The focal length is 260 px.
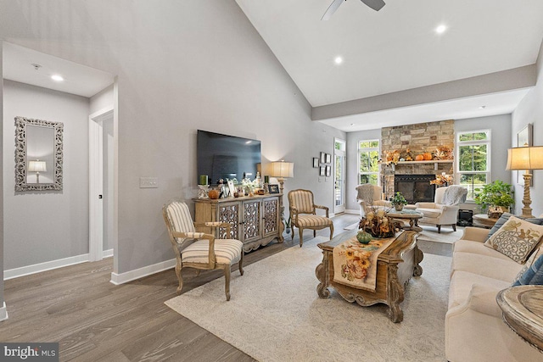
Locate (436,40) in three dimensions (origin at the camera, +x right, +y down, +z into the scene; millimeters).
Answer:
(2786, -2377, 4332)

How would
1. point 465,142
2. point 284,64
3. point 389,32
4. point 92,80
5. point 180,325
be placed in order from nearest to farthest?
point 180,325 < point 92,80 < point 389,32 < point 284,64 < point 465,142

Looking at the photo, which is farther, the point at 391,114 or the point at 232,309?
the point at 391,114

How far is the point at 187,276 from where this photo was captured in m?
3.21

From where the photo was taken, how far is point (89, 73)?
9.73ft

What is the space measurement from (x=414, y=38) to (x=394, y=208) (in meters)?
3.21

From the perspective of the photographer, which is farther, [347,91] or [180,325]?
[347,91]

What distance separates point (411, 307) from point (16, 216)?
4.63 metres

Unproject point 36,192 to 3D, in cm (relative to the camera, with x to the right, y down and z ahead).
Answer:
(-307, 16, 335)

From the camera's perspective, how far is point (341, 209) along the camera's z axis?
879 centimetres

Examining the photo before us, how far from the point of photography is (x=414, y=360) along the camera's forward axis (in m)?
1.75

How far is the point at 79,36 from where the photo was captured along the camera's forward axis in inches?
107

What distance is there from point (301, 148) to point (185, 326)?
503 centimetres

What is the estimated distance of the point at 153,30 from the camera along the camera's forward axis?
11.0 ft

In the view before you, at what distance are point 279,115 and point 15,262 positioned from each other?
4883 millimetres

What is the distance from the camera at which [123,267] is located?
121 inches

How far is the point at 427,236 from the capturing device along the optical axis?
5371 millimetres

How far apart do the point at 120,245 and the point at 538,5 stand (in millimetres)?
6287

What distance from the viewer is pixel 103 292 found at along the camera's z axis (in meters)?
2.82

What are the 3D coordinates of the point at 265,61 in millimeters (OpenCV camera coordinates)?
(-131, -2460, 5277)

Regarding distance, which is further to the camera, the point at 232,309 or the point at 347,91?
the point at 347,91

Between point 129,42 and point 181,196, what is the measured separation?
204 cm

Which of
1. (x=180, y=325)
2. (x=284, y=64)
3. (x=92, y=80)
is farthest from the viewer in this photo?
(x=284, y=64)
